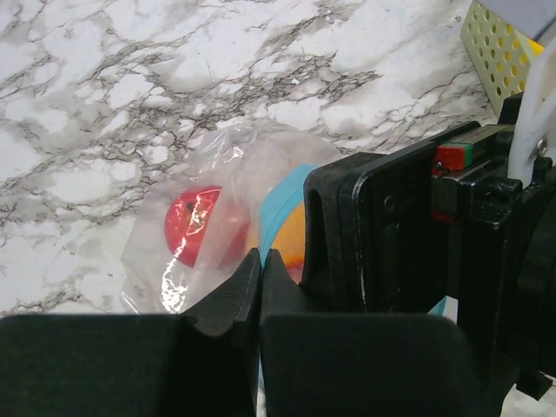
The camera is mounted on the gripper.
Query: Is it more than 73 centimetres from the camera to the point at (208, 146)? Reply YES or NO.
Result: NO
Query: Depth reading at the point at (320, 57)? [cm] Don't use digits.
Result: thirty-eight centimetres
Query: i need the depth for the point at (212, 52)
[cm] Don't use digits.
Result: forty centimetres
Query: How far is the point at (295, 105) beyond the point at (526, 167) as seen from the camera? [cm] Don't use digits.
Result: twenty-eight centimetres
Query: Does the point at (72, 229) lie beyond 20 centimetres of the camera? Reply YES or NO.
Result: YES
Query: Distance, the point at (468, 248) to the point at (72, 229)? [cm] Don't use digits.
Result: forty centimetres
Query: Find the depth of the point at (468, 248). [cm] Don't use digits.
Result: nine centimetres
